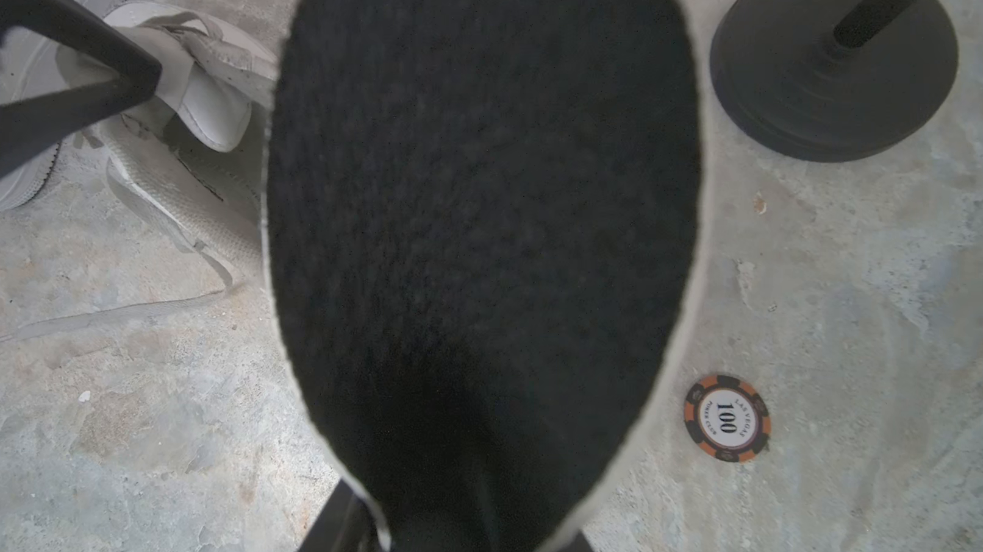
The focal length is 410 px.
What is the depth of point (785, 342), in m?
0.221
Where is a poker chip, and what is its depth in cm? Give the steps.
Position in the image: (727, 417)
Opposite edges: (697, 443), (757, 392)
Size in the image = sqrt((757 - 697)^2 + (443 - 392)^2) = 79 px
Real size: about 4.0 cm
Distance from the camera = focal length * real size / size in the image = 410 * 4.0 / 79 = 20.8 cm
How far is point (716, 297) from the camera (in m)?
0.230
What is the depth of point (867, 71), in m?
0.227
